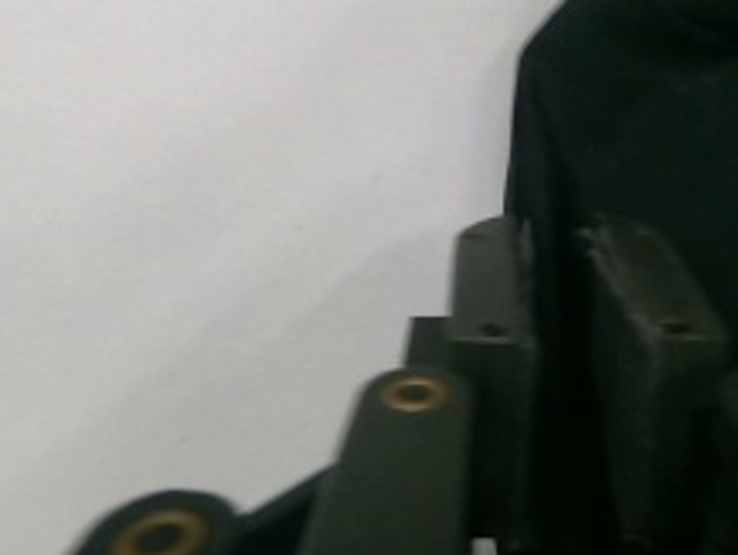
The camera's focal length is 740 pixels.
Is it the point at (243, 505) or the point at (120, 263) that's farther from the camera?
point at (120, 263)
In terms of distance to the camera, which is greater: the point at (270, 318) or the point at (498, 488)?
point at (270, 318)
How far does the point at (175, 22) lie from the point of view of this shot? (Unit: cm) Number only.
15.9
At what distance from the camera does the point at (351, 236) appear? (Unit: cm) Number only.
13.1
Give the 3D distance separating the point at (175, 22) and the point at (498, 488). (Unit: cm) Number only.
12.5
Checking: how far is the point at (134, 396) from the point at (270, 318)? (Unit: cm) Number only.
2.5
How much distance separates the camera from the point at (134, 396)? (Unit: cm) Number only.
13.0
how far between the point at (120, 263) and the point at (351, 236)
(Unit: cm) Number only.
4.2
